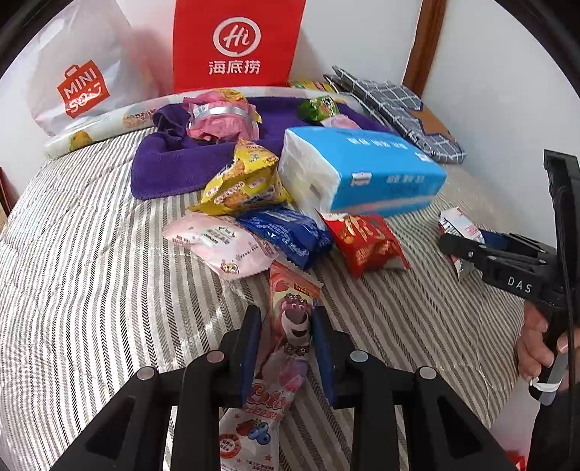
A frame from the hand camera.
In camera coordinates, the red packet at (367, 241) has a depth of 145 millimeters.
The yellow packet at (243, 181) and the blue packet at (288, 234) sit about 43 millimeters from each other.
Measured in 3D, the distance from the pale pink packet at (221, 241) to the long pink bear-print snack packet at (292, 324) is 65 millimeters.
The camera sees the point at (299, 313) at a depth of 108 millimeters.
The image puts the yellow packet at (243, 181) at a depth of 136 millimeters.
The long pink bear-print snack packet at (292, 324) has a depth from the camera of 102 millimeters.
